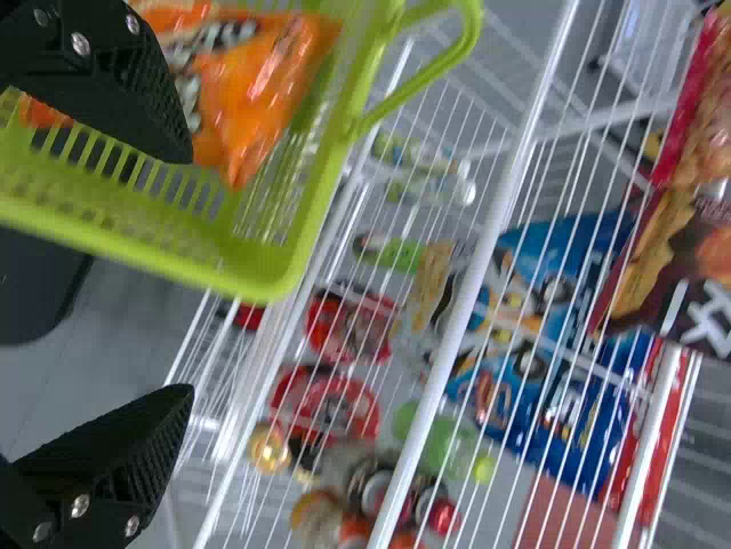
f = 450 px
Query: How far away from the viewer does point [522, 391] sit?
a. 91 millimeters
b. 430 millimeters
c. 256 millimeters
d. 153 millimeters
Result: b
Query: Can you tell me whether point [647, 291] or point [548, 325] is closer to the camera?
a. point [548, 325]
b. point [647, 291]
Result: b
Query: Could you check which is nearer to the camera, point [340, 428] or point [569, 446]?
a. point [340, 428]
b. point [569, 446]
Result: b
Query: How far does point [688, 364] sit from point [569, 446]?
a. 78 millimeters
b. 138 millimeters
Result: b
